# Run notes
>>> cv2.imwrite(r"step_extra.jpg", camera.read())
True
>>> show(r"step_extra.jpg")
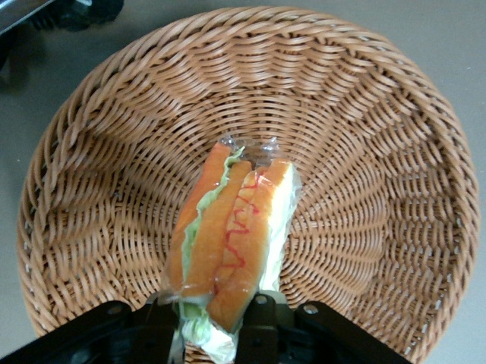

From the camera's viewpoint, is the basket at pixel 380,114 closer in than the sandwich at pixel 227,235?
No.
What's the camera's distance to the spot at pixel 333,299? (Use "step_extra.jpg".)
About 245 millimeters.
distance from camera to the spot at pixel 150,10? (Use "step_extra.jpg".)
About 199 millimeters.
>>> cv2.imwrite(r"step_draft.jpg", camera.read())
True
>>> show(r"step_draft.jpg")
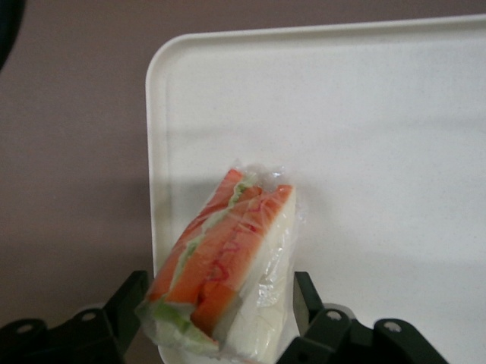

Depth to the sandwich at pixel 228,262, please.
About 136 millimeters.
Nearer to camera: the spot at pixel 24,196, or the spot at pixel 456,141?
The spot at pixel 456,141.
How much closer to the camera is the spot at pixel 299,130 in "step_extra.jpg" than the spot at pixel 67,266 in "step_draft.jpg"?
43 millimeters.
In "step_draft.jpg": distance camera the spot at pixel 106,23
About 224 millimeters.
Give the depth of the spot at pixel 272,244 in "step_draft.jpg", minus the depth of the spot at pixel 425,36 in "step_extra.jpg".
-70 millimeters.
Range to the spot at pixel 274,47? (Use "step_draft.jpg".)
About 204 millimeters.
